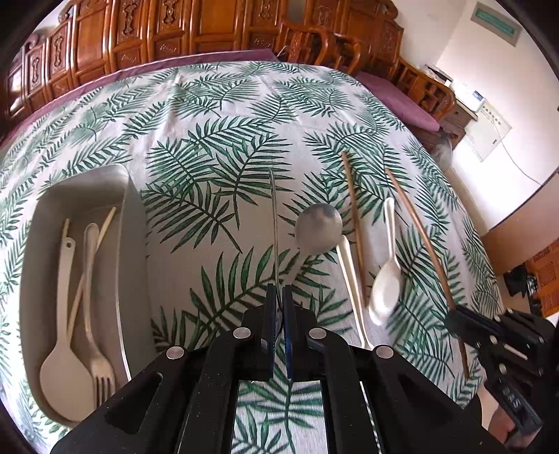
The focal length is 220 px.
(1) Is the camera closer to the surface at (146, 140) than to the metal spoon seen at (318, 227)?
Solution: no
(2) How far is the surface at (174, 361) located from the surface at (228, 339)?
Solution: The vector from the surface at (174, 361) to the surface at (228, 339) has a length of 2.4 centimetres.
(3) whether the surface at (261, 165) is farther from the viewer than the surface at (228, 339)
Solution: yes
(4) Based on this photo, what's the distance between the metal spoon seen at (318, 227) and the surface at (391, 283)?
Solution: From the metal spoon seen at (318, 227) to the surface at (391, 283) it is 8.7 centimetres.
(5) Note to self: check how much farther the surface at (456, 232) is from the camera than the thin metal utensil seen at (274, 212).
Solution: The offset in depth of the surface at (456, 232) relative to the thin metal utensil seen at (274, 212) is 5.4 centimetres.
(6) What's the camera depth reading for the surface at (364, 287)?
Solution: The surface at (364, 287) lies at roughly 18.9 centimetres from the camera.
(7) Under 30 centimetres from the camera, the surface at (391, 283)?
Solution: yes
